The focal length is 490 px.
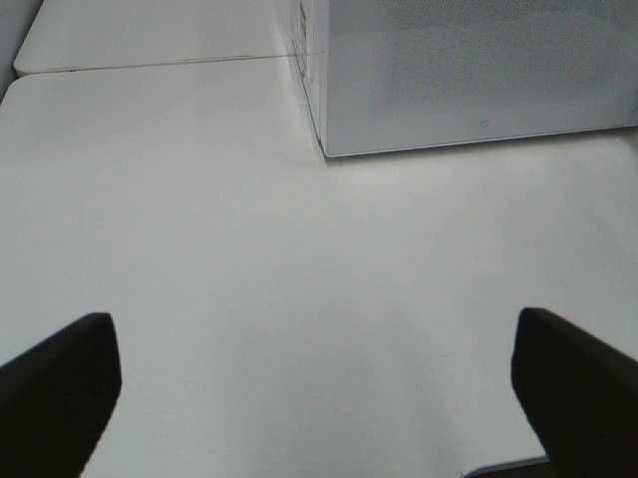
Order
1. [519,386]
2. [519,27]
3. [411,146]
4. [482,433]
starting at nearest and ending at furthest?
[519,386] → [482,433] → [519,27] → [411,146]

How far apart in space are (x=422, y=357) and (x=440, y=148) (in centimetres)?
25.0

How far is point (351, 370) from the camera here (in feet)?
1.242

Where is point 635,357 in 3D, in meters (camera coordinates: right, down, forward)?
(0.243, 0.107, 0.379)

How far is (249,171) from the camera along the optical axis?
53.2 cm

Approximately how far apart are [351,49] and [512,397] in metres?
0.308

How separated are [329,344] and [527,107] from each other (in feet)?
1.056

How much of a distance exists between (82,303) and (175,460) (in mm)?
165

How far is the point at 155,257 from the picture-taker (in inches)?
18.02

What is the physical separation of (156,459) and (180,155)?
32.0cm

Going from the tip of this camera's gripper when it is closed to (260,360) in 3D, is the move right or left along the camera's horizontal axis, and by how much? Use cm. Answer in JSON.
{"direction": "left", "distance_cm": 4.4}

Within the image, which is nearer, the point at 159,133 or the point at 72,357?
the point at 72,357

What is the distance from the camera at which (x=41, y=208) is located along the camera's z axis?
505mm

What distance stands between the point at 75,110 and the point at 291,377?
449 millimetres

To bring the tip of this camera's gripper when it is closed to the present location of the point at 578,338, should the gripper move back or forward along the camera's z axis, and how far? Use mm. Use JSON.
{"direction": "back", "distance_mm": 20}

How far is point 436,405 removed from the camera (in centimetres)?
35.9

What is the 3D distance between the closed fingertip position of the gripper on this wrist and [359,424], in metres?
0.260

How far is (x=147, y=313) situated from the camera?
1.372 ft

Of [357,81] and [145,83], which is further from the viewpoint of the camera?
[145,83]

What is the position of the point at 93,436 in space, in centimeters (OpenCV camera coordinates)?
(-4.9, 4.8, 10.8)

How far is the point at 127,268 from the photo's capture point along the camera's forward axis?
17.74 inches

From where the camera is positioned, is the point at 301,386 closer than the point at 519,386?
No

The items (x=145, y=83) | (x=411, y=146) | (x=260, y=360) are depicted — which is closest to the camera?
(x=260, y=360)

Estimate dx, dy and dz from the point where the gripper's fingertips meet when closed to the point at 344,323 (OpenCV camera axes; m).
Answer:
(0.023, 0.056, 0.285)

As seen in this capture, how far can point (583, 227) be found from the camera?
0.464 metres

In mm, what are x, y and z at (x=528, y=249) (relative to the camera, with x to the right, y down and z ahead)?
(192, 29, 449)

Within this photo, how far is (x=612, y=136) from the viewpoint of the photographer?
0.548 meters
